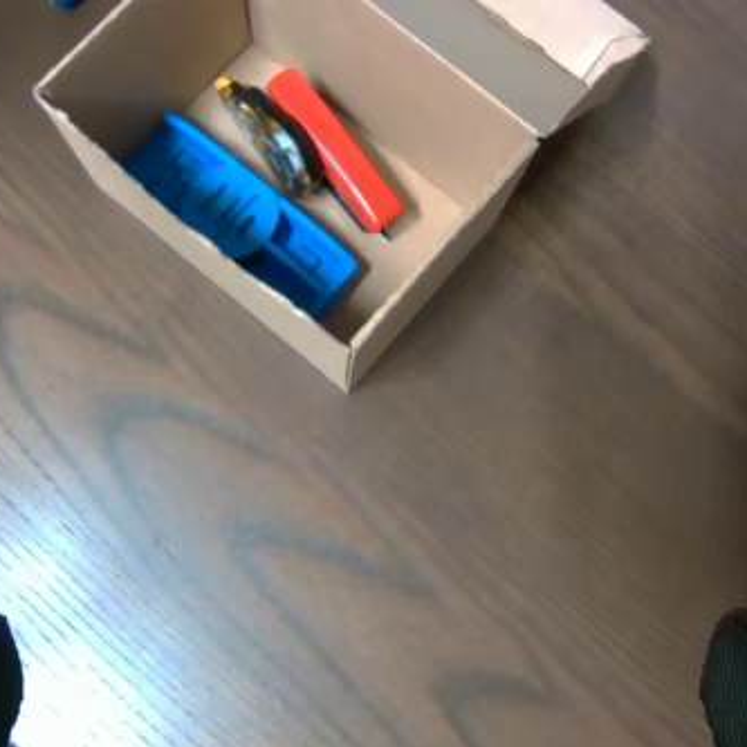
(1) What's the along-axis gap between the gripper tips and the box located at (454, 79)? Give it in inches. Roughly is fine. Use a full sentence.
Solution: Projected onto the approach axis, the distance from the fingertips to the box located at (454, 79) comes to 12 in.
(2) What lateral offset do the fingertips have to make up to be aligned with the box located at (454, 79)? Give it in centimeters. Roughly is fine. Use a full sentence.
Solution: The side offset from the fingertips to the box located at (454, 79) works out to 4 cm right.
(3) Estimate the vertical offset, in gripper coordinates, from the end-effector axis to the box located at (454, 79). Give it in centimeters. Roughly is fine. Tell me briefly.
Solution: Shift 7 cm up.
